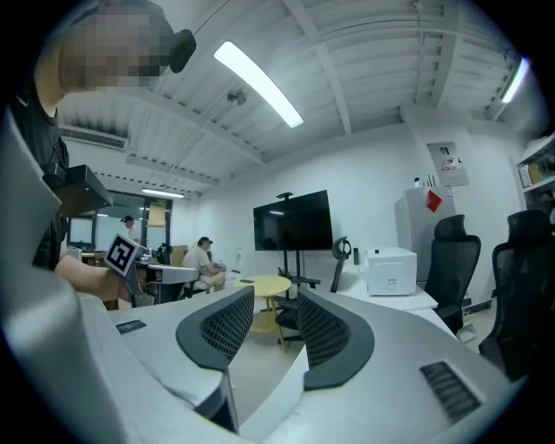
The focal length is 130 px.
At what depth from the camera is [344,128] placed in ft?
6.480

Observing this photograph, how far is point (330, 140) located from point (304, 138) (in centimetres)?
54.5

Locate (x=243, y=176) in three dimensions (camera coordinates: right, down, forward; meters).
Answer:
(-0.910, -1.434, 3.617)

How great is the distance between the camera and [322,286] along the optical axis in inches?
84.21

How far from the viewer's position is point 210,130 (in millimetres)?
1856

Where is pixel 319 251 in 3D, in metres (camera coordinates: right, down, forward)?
(0.801, 0.470, 2.221)

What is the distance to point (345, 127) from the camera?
191.7 cm

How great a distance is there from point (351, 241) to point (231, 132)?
297.5 cm

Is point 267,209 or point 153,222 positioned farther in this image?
point 153,222

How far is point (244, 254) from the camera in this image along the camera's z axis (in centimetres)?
336.0

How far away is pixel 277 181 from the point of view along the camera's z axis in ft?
9.581

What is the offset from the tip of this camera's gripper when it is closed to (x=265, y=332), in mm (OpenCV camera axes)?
(-114, 1464, 1435)

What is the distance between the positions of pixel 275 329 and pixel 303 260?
1.255 m

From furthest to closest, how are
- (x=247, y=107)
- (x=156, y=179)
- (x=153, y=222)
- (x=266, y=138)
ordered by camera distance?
(x=153, y=222) → (x=156, y=179) → (x=266, y=138) → (x=247, y=107)

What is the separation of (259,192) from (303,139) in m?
1.592

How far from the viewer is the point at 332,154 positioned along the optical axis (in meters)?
2.264

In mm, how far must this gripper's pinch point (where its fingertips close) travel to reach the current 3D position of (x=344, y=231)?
2313

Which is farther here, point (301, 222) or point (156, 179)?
point (156, 179)

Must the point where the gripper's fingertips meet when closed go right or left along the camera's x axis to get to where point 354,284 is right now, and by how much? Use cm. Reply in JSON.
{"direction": "right", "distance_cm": 76.5}

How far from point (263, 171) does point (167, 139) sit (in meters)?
2.314

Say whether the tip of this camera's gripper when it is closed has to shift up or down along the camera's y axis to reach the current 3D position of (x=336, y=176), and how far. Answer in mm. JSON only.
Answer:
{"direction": "up", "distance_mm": 969}

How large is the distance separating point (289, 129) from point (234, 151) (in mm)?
1327

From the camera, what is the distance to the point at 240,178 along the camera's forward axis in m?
3.674

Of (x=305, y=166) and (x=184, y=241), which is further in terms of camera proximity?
(x=184, y=241)

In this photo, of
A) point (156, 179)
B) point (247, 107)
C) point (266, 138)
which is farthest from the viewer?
point (156, 179)

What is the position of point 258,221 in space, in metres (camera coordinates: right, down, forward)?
(-0.314, -0.079, 2.603)

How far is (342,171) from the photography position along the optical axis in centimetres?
215.4
